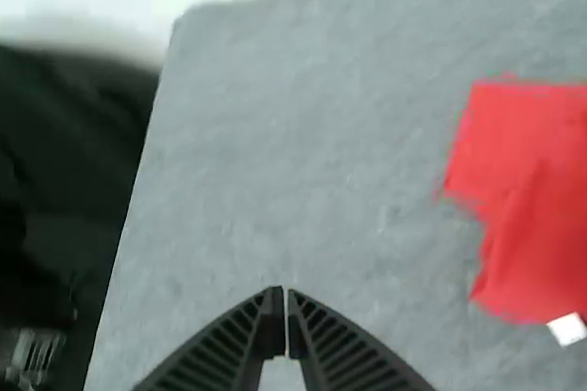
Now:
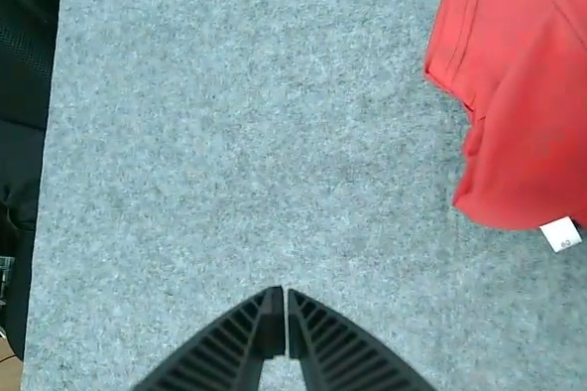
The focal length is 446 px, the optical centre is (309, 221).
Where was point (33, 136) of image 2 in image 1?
[101, 233]
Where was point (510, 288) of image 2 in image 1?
[526, 379]
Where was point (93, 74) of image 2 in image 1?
[168, 182]
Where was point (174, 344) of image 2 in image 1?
out of view
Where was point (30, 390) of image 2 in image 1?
out of view
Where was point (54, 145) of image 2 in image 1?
[128, 239]
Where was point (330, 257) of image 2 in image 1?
hidden
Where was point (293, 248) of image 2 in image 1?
hidden
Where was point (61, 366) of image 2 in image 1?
out of view
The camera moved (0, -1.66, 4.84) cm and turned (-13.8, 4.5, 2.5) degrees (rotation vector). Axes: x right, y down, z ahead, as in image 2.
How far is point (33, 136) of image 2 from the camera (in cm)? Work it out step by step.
In image 1: (101, 233)
Lens distortion: small
Without the rotation = (101, 233) rotated by (13.8, -4.5, -2.5) degrees = (50, 133)
Parallax in x = 50 − 33 = 17 px
Pixels from centre = 50 − 309 = -259 px
Depth = (focal length × move right − pixels from centre × move ahead) ÷ parallax = (446 × 0 − (-259) × 4.84) ÷ 17 = (0 − (-1253.56)) ÷ 17 = 1253.56 ÷ 17 = 73.7 cm
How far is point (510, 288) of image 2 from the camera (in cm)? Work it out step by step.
In image 1: (526, 379)
Lens distortion: small
Without the rotation = (526, 379) rotated by (13.8, -4.5, -2.5) degrees = (479, 254)
Parallax in y = 254 − 288 = -34 px
Pixels from centre = 254 − 221 = 33 px
Depth = (focal length × move down − pixels from centre × move ahead) ÷ parallax = (446 × (-1.66) − 33 × 4.84) ÷ (-34) = (-740.36 − 159.72) ÷ (-34) = -900.08 ÷ (-34) = 26.5 cm
